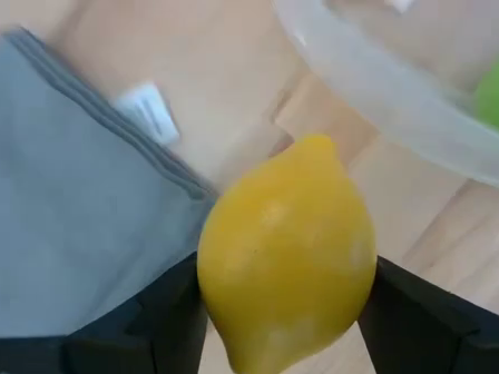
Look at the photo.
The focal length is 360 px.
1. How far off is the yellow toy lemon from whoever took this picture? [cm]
7.4
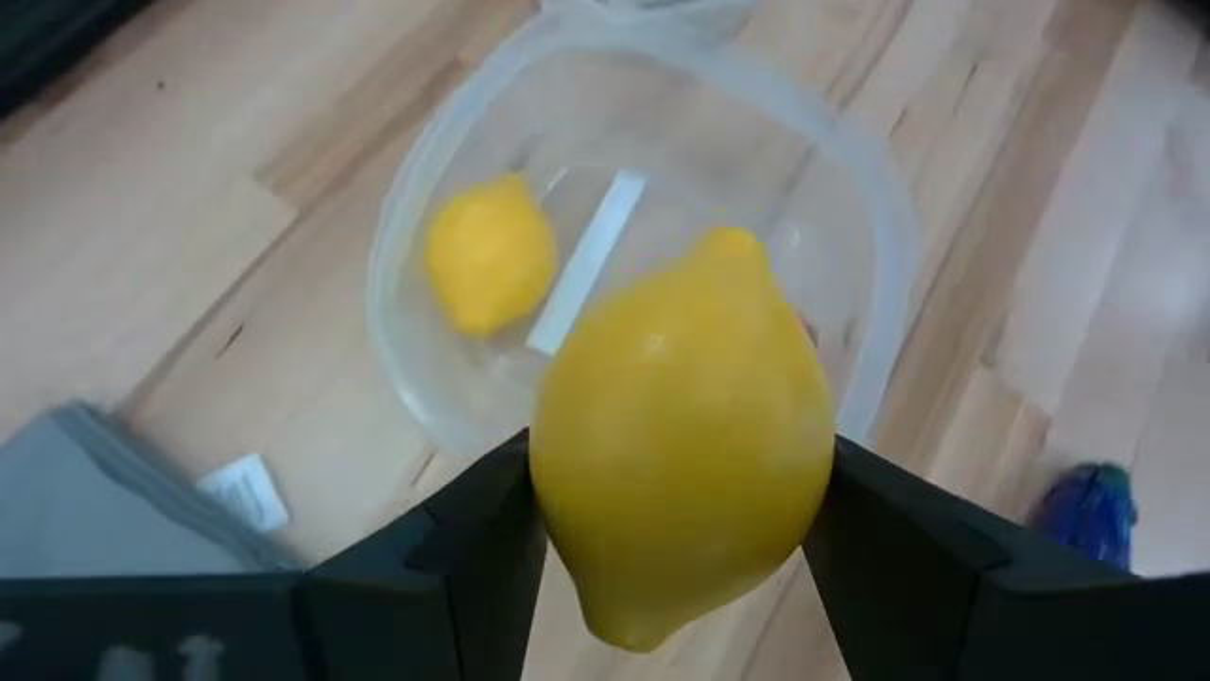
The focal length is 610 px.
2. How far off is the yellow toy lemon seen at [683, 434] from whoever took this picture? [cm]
7.4
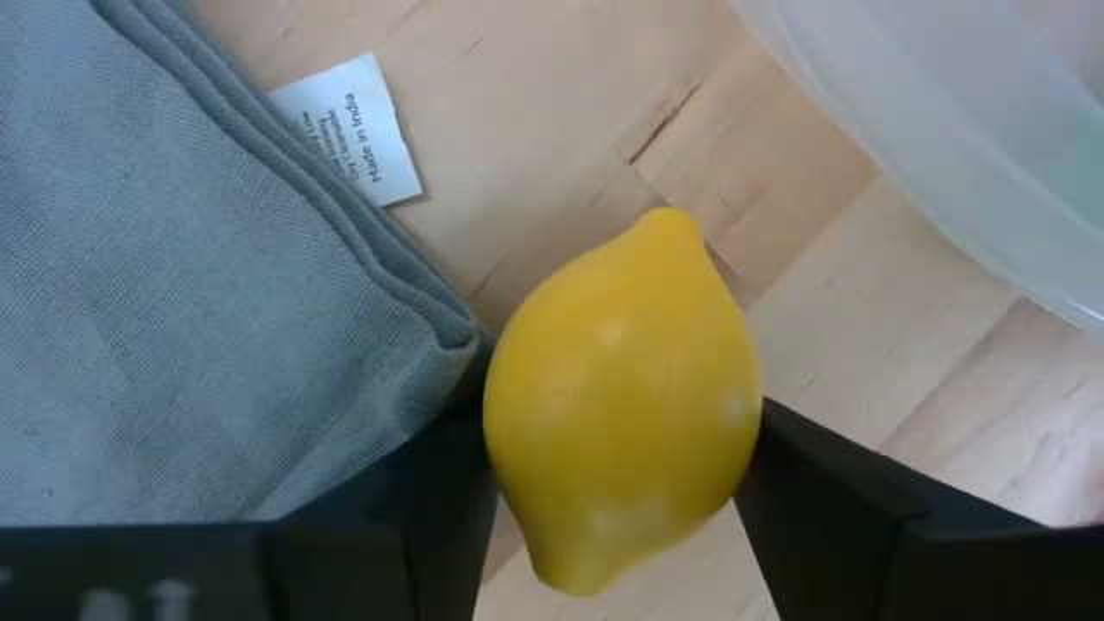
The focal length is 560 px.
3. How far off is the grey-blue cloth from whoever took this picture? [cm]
8.8
